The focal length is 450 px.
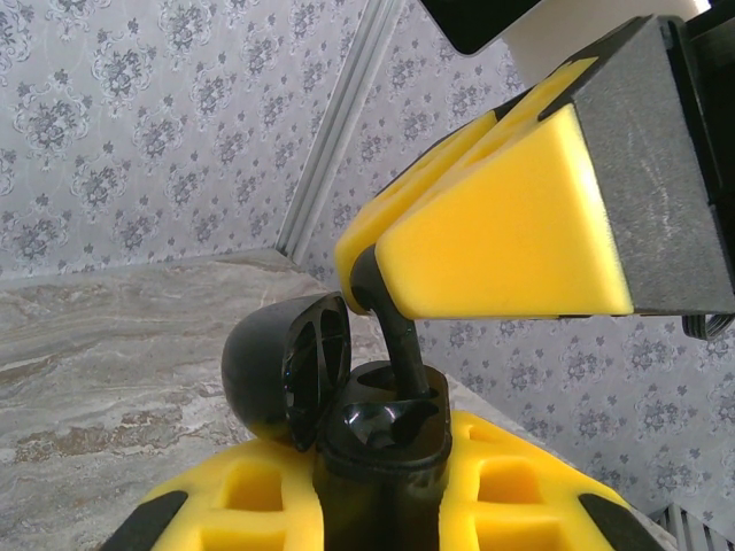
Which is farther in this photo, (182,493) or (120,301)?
(120,301)

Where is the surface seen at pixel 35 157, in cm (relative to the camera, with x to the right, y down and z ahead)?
(-32.5, -11.6, 43.8)

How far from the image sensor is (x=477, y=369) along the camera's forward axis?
74.2cm

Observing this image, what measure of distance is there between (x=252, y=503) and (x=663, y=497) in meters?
0.75

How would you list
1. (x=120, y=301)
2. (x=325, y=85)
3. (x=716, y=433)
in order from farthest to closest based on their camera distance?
(x=325, y=85) > (x=716, y=433) > (x=120, y=301)

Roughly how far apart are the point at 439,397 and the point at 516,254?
0.097 feet

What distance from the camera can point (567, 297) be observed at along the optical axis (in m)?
0.07

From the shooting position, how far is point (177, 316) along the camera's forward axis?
0.53 meters

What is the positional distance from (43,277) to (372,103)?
1.794ft

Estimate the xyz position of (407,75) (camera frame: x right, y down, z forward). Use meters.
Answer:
(0.068, -0.327, 0.731)

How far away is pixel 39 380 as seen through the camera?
0.38 meters

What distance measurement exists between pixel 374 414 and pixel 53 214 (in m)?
0.54

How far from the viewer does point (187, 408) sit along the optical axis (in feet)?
1.38

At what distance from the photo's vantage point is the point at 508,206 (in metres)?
0.07

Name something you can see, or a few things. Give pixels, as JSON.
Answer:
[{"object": "charging case", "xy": [379, 441]}]

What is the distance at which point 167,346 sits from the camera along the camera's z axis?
18.97 inches

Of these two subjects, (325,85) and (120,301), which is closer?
(120,301)

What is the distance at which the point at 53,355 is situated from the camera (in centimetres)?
40.9
